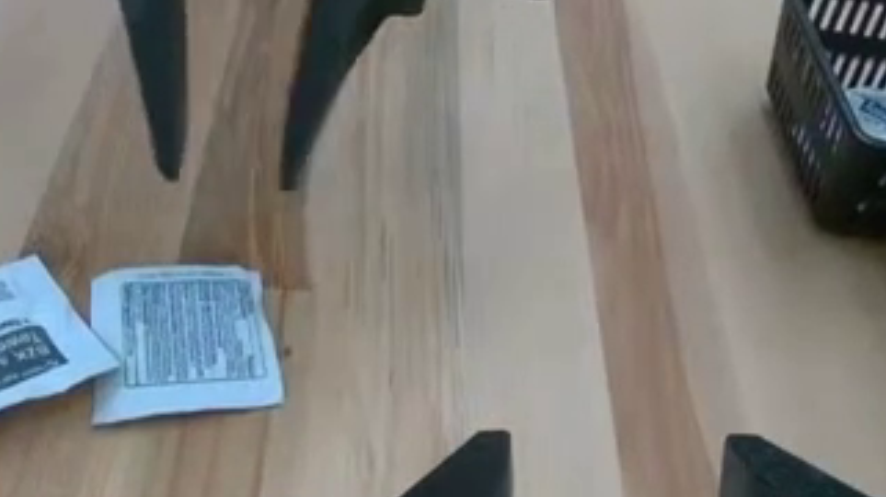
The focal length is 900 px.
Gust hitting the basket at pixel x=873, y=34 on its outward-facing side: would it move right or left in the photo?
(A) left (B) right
A

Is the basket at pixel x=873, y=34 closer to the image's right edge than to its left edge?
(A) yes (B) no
A

